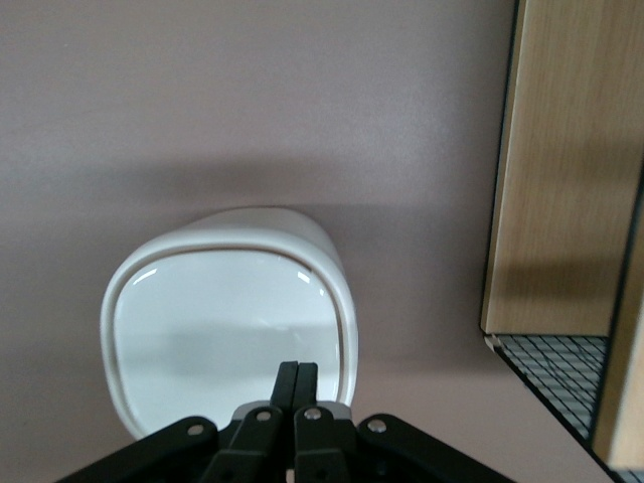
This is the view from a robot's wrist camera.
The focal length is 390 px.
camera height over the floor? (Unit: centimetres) approximately 30.8 centimeters
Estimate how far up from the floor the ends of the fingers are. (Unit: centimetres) approximately 16.9 centimeters
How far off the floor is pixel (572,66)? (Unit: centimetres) approximately 2.1 centimeters
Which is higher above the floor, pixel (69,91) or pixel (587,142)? pixel (587,142)
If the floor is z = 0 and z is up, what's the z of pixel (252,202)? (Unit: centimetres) approximately 0.0 centimeters
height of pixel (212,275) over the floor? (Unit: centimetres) approximately 12.3 centimeters
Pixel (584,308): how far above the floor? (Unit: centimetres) approximately 2.0 centimeters
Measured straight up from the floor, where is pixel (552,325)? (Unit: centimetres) approximately 2.0 centimeters
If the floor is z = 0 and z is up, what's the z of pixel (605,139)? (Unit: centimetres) approximately 2.2 centimeters
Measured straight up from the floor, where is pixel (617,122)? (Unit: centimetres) approximately 2.2 centimeters
